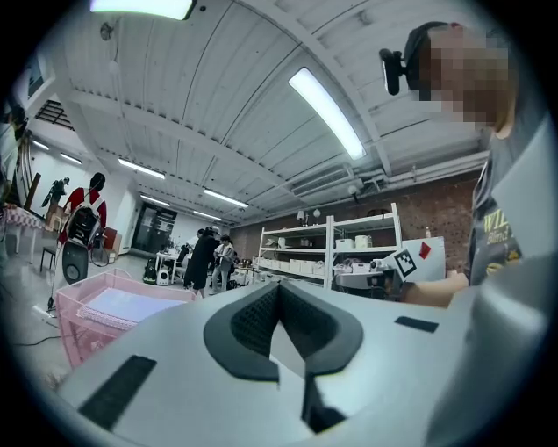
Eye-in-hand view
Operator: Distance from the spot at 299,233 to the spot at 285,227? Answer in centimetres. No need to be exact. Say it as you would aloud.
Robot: one hundred seven centimetres
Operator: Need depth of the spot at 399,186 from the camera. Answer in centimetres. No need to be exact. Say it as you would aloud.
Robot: one hundred seventy centimetres
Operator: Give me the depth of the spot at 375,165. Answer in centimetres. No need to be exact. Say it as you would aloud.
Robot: one hundred ninety-six centimetres
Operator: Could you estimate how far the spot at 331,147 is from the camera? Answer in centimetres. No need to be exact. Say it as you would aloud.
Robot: one hundred eighty-two centimetres
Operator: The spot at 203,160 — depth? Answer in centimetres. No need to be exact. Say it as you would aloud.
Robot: two hundred forty centimetres
